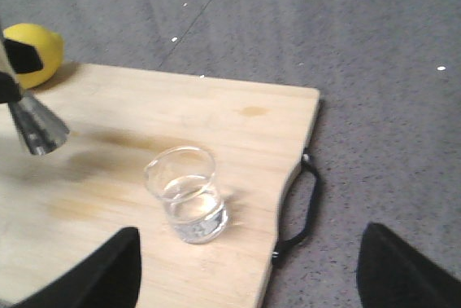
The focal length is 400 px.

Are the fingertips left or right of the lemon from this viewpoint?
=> Right.
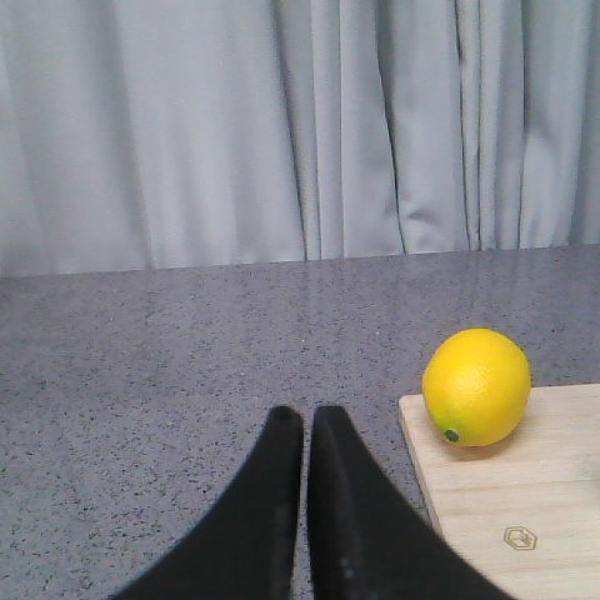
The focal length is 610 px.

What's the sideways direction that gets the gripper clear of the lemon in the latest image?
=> Left.
